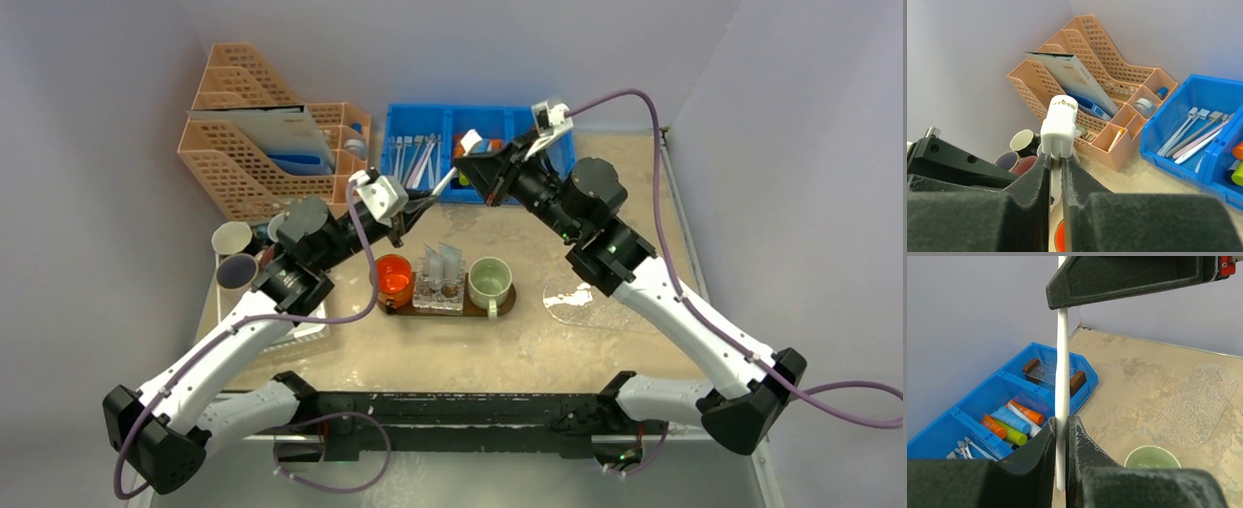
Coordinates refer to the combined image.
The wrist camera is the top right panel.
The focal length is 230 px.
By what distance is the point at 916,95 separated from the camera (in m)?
0.58

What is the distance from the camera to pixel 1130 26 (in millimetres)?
671

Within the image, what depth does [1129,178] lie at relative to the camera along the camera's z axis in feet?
1.95

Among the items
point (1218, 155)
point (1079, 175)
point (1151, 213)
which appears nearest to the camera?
point (1151, 213)

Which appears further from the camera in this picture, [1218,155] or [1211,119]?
[1211,119]

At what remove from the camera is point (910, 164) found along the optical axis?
0.582ft

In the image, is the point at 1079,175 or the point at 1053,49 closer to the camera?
the point at 1079,175

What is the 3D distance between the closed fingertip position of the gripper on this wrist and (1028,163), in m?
0.49

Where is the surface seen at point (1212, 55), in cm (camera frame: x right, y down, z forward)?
(32.7, -16.9, 56.7)

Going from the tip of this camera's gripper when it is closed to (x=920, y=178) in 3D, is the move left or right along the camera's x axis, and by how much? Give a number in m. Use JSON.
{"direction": "left", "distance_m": 0.112}

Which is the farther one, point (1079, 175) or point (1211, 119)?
point (1211, 119)

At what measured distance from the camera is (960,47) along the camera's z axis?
61.6 centimetres

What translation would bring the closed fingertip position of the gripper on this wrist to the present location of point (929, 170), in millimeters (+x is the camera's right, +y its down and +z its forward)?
(-113, 21, 37)

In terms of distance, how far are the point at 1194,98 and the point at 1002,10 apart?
0.59 meters

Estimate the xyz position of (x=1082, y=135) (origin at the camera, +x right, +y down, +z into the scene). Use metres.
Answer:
(0.023, 0.032, 0.747)

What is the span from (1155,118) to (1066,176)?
492mm

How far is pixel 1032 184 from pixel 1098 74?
0.72m

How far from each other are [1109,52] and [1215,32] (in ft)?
1.08

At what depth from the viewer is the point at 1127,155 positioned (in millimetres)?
622

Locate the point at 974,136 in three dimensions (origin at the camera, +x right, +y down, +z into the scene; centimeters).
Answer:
(-32.5, 3.5, 71.8)

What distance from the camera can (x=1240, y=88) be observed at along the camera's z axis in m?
0.52

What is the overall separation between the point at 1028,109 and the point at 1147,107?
0.41 m

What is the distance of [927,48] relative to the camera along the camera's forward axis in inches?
22.43

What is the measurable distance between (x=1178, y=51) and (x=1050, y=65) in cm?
34.1

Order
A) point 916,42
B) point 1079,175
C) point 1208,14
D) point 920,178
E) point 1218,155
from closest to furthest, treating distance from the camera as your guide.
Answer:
point 1079,175, point 920,178, point 1218,155, point 1208,14, point 916,42

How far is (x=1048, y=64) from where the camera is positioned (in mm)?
610

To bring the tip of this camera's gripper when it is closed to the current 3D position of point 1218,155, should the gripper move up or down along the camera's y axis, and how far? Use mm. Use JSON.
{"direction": "down", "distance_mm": 36}
